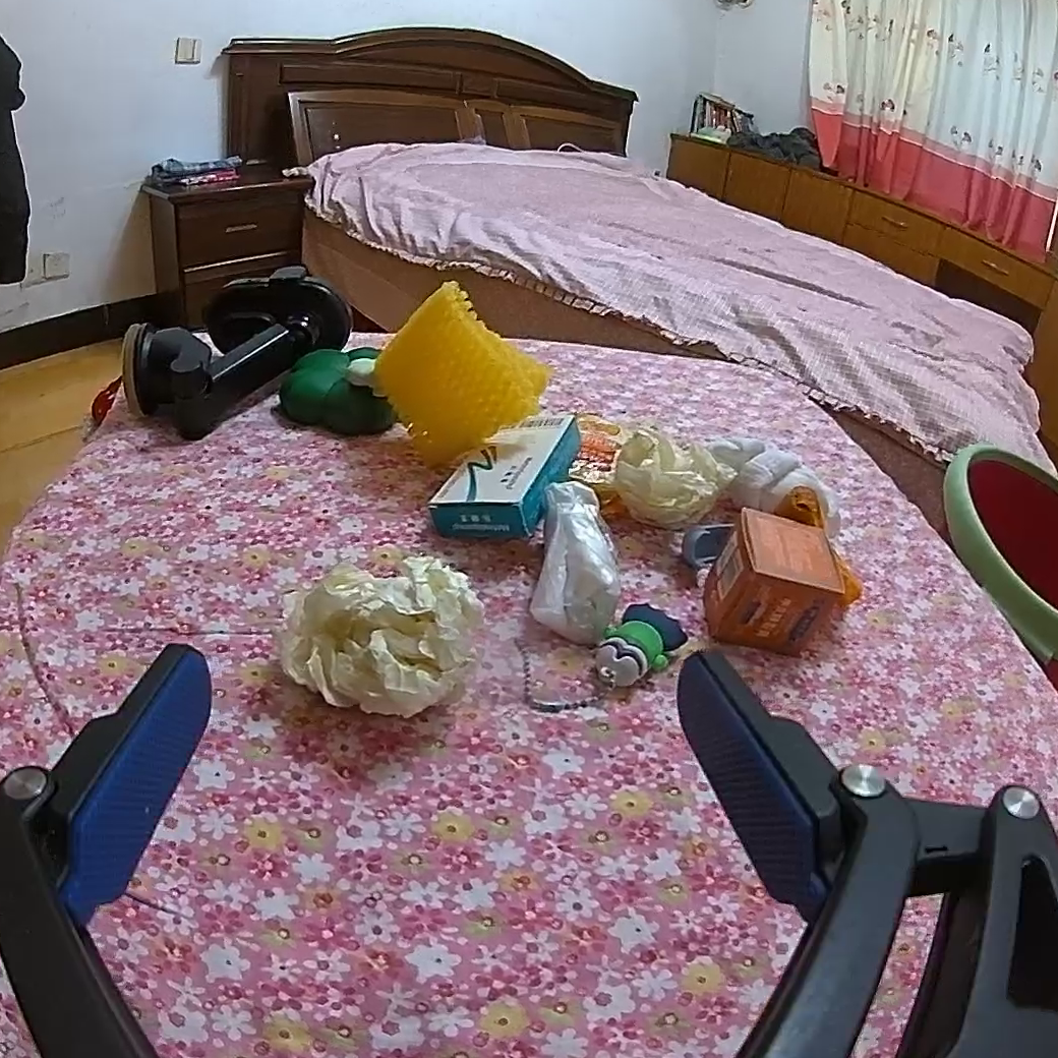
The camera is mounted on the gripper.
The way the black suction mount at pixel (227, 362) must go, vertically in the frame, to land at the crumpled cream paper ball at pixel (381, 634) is down.
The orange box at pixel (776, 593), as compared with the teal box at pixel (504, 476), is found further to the right in the image.
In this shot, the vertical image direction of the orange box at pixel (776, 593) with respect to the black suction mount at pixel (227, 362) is down.
